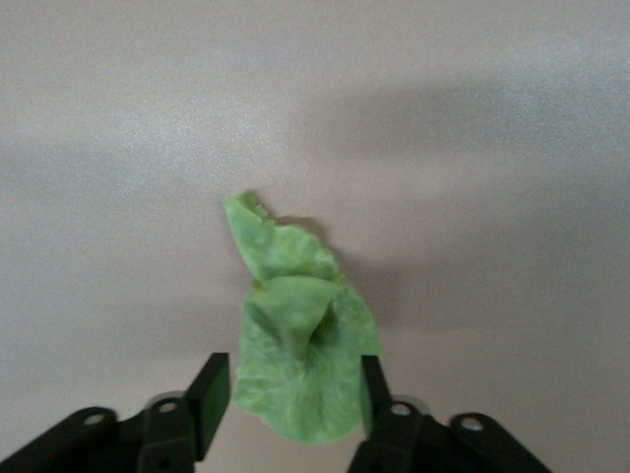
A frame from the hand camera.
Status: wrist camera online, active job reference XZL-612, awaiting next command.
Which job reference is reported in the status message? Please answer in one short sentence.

The reported job reference is XZL-612.

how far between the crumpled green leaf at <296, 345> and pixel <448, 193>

106 millimeters

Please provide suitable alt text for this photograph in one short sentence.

A crumpled, leaf-like green item lies on a plain greyish surface between two black gripper fingers.

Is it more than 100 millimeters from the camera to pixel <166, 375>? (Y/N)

Y.

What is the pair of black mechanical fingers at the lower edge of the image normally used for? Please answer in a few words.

Grasping and holding objects.

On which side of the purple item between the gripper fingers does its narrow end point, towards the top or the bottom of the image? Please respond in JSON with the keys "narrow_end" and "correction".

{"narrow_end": "top", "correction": "The item between the gripper fingers is green, not purple."}

